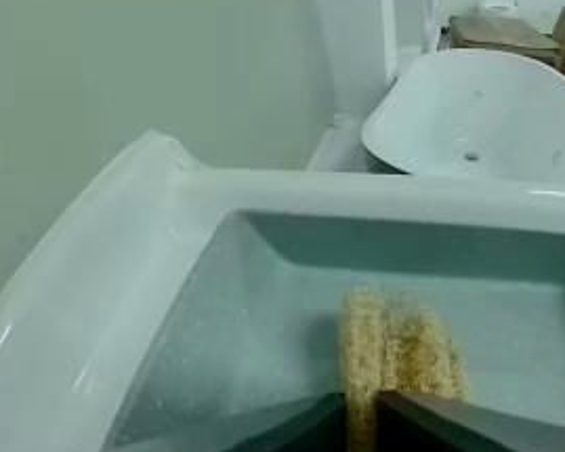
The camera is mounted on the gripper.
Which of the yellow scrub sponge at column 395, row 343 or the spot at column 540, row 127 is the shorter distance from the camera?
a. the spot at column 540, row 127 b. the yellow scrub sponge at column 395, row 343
b.
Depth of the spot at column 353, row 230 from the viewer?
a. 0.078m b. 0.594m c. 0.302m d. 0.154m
d.
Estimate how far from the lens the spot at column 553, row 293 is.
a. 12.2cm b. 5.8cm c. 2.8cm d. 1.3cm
a.
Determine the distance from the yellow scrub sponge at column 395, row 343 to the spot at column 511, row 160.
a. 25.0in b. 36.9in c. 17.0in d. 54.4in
d.
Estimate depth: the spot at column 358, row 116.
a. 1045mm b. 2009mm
a.
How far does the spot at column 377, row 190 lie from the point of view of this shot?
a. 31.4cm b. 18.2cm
b.
